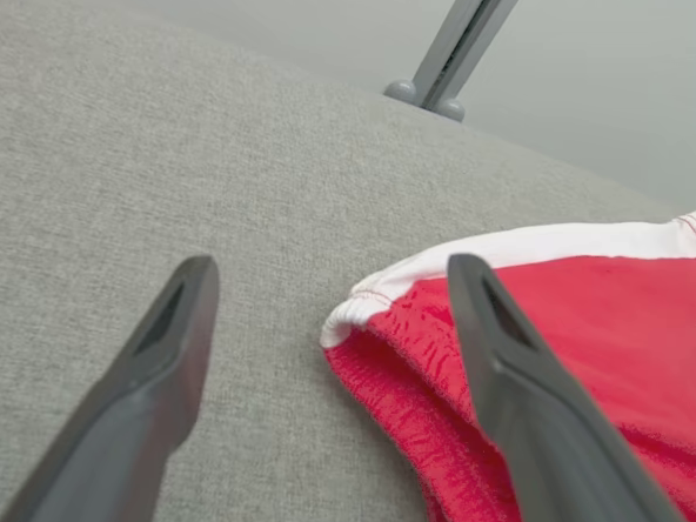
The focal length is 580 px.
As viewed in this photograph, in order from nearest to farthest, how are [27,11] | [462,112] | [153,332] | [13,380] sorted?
1. [153,332]
2. [13,380]
3. [27,11]
4. [462,112]

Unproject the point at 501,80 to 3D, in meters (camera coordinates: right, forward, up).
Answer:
(0.202, 0.744, 0.238)

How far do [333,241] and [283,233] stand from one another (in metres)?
0.02

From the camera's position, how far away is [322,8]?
672mm

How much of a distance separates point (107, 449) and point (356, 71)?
0.71 meters

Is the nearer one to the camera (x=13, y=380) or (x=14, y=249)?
(x=13, y=380)

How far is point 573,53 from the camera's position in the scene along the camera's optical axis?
0.72 meters

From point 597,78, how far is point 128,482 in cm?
80.6

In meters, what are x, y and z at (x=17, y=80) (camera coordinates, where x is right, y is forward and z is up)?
(-0.146, 0.247, 0.080)

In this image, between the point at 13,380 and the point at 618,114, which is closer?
the point at 13,380

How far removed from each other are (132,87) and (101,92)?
1.7 centimetres

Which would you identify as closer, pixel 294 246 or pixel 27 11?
pixel 294 246

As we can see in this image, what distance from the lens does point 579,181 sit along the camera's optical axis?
42.3 centimetres

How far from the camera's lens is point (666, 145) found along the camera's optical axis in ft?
2.69

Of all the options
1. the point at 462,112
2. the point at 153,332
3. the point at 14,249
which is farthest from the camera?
the point at 462,112

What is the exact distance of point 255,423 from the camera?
180mm

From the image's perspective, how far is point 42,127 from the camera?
0.23m

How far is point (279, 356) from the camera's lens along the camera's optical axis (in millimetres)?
199

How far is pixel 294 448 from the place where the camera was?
179 mm

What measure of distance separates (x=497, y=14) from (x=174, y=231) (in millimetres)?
598

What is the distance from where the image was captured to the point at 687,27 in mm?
691

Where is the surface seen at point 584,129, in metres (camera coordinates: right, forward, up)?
(0.334, 0.799, 0.185)

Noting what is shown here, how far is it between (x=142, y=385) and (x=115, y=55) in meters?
0.26
